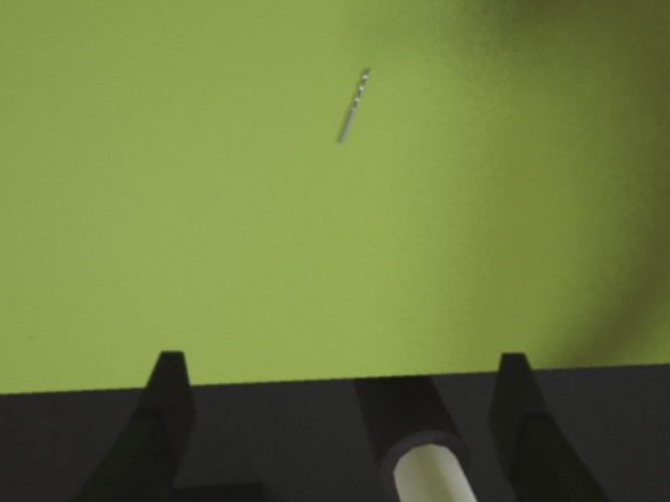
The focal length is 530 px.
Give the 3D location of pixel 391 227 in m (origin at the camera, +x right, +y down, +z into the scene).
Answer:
(0.047, -0.020, 0.432)

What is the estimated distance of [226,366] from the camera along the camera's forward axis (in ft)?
1.50

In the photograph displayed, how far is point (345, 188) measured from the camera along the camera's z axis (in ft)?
1.36

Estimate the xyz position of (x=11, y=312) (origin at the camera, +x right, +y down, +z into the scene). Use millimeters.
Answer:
(-252, 48, 416)

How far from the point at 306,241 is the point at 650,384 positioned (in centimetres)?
157.0

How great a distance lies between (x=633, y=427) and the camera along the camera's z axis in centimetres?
164.0

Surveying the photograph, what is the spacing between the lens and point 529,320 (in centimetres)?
48.1

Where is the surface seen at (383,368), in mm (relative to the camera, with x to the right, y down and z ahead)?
(45, 107, 480)

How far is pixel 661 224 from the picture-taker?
1.520ft

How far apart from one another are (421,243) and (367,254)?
0.05m

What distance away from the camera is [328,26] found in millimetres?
372

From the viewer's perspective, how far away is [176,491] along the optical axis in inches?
58.39

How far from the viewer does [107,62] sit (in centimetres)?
36.2

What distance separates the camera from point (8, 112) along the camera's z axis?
366mm

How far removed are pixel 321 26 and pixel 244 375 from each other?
0.29 meters
